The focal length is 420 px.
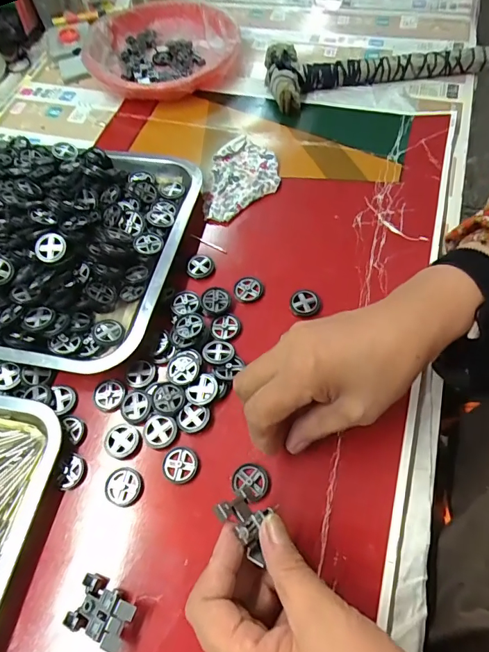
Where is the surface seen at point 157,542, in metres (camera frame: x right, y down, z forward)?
(-0.062, 0.155, 0.304)

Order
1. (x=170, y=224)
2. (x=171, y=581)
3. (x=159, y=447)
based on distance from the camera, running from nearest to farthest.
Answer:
1. (x=171, y=581)
2. (x=159, y=447)
3. (x=170, y=224)

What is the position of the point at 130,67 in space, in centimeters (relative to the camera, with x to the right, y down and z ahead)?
(-14.9, -33.7, 55.3)

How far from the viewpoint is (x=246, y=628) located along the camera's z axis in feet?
0.71

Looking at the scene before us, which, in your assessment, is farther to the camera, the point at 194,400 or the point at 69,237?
the point at 69,237

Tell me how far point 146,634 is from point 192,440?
0.13 meters

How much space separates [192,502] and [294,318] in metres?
0.17

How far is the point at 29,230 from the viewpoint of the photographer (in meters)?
0.39

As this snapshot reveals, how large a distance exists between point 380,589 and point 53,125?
604 mm

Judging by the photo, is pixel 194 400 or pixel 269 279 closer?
pixel 194 400

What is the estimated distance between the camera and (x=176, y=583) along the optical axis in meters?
0.29

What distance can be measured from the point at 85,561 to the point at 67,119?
510 mm

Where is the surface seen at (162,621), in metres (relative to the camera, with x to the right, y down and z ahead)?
(-0.054, 0.194, 0.279)

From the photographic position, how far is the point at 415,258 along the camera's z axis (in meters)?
0.40

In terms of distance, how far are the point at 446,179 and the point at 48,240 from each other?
394mm

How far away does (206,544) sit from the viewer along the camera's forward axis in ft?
0.98

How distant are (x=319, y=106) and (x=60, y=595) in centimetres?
54.4

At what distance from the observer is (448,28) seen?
530 millimetres

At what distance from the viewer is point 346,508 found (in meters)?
0.30

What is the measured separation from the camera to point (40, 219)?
392mm

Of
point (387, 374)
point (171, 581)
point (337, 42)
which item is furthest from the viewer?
point (337, 42)

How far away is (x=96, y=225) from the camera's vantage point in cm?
41.2
